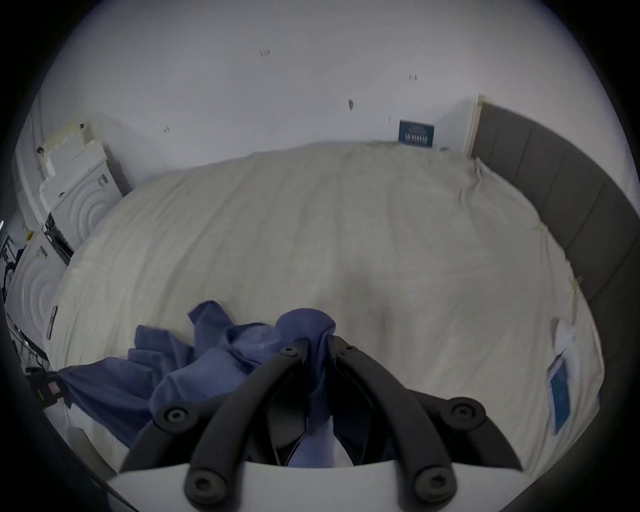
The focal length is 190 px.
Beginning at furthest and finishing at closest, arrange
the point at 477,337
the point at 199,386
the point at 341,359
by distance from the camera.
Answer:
the point at 477,337 → the point at 199,386 → the point at 341,359

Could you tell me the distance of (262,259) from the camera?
1.009 ft

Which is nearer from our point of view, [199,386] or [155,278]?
[199,386]

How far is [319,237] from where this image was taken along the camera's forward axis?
1.081 ft

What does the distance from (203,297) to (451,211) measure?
51.7 centimetres

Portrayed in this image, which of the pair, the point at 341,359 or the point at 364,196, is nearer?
the point at 341,359

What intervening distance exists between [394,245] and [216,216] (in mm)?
397

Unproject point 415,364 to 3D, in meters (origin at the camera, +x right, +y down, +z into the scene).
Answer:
(0.115, 0.130, 0.186)

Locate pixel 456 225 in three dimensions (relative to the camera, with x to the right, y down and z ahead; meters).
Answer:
(0.284, -0.065, 0.325)

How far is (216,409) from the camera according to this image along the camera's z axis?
0.047 m

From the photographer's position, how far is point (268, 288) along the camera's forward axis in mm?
271

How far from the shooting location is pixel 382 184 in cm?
43.7

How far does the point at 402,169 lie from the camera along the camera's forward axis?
495mm

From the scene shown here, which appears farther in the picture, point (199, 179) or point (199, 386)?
point (199, 179)

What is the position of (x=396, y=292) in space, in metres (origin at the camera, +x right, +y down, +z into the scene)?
(0.107, 0.050, 0.250)

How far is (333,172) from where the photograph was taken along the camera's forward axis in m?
0.501

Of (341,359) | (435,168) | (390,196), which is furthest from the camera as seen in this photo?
(435,168)

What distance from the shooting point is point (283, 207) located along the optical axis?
1.310 feet

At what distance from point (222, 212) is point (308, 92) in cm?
64.1

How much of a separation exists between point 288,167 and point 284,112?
0.373 meters

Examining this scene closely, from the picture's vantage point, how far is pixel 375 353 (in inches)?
7.95

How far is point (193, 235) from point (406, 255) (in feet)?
1.432

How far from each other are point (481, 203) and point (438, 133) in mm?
558
